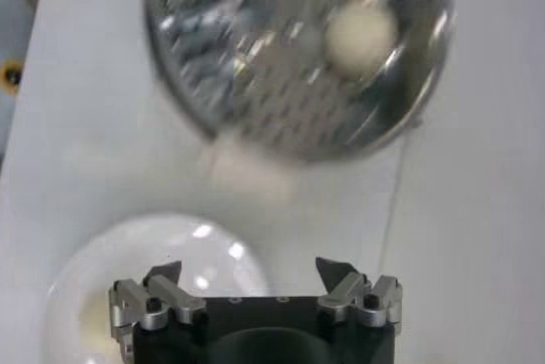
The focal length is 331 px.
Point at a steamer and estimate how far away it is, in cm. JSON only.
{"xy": [299, 74], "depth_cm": 36.3}
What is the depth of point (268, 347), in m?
0.13
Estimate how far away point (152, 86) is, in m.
0.46
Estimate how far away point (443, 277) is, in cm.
60.3
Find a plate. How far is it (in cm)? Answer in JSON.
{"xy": [185, 251], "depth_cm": 46.8}
